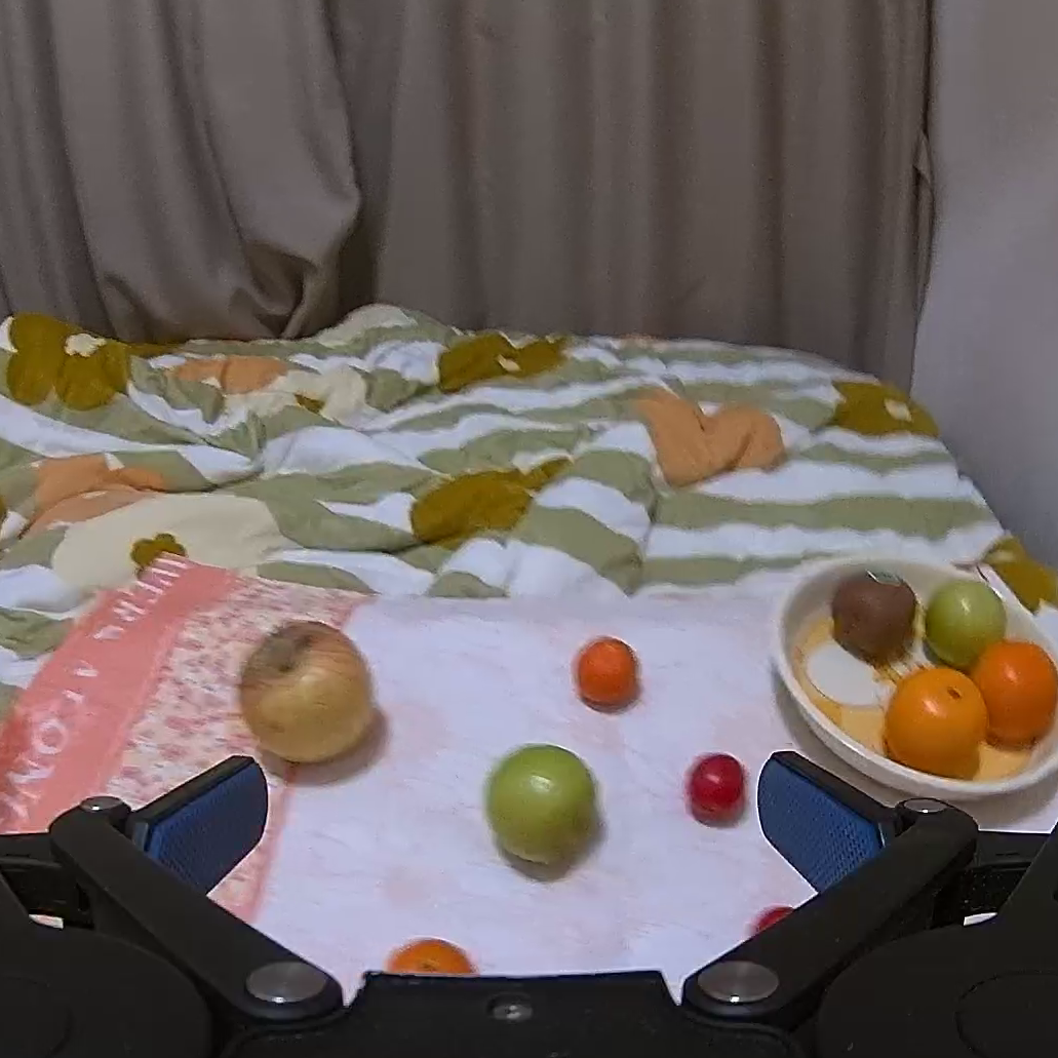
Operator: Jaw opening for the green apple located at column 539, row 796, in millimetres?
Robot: 48 millimetres
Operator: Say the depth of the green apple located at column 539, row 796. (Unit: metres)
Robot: 0.319 metres
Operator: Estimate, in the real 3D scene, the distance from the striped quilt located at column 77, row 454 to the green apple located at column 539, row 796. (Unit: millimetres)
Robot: 948 millimetres
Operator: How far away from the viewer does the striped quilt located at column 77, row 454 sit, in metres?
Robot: 0.962 metres
